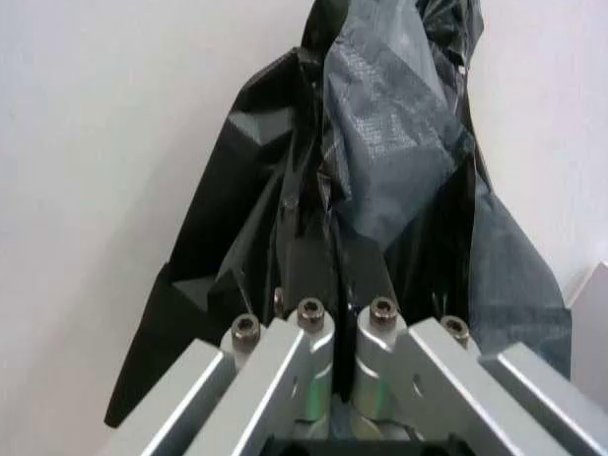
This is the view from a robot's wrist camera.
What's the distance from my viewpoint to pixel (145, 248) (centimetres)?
about 28.9 cm
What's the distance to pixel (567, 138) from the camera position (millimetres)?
about 379 mm
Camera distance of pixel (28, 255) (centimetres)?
about 25.9 cm
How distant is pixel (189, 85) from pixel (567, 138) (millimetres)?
about 420 mm
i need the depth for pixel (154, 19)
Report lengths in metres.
about 0.214 m
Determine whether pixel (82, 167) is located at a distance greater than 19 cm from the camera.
yes
